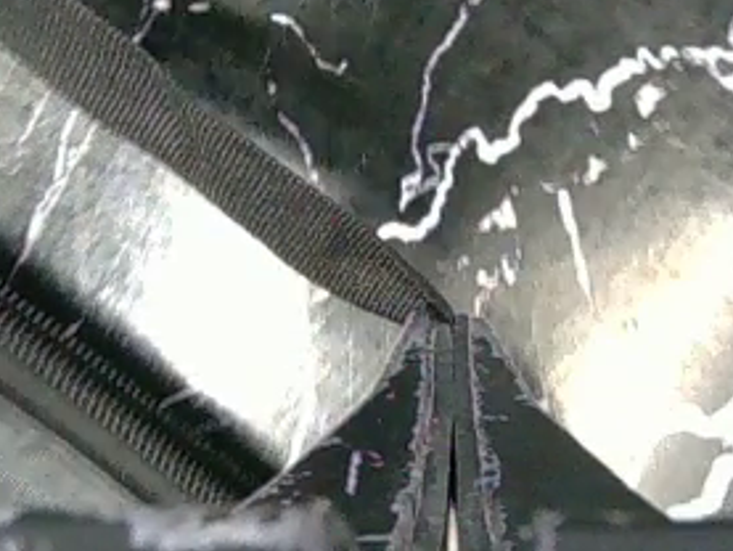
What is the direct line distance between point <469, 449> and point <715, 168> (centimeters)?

8.5 centimeters

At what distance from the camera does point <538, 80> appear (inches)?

6.1 inches

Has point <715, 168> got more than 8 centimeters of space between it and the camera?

yes

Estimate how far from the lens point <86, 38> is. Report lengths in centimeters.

15.3 centimeters

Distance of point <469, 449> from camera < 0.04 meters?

no

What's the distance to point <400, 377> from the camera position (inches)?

4.6 inches

